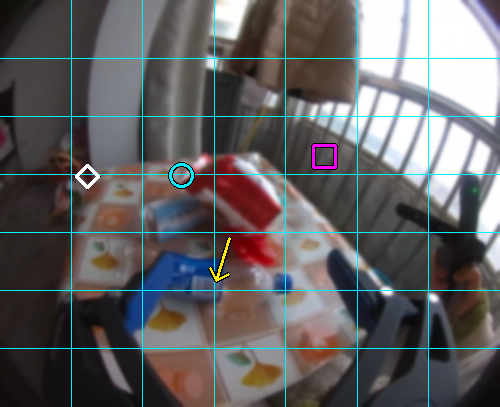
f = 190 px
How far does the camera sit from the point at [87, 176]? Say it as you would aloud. eighty-one centimetres
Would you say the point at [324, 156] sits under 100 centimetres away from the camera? no
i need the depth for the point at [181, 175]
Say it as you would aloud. fifty-one centimetres
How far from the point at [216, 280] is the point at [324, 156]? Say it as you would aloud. one hundred thirty-one centimetres
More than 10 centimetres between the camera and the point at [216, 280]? yes
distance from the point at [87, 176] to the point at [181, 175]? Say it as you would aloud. eighty centimetres
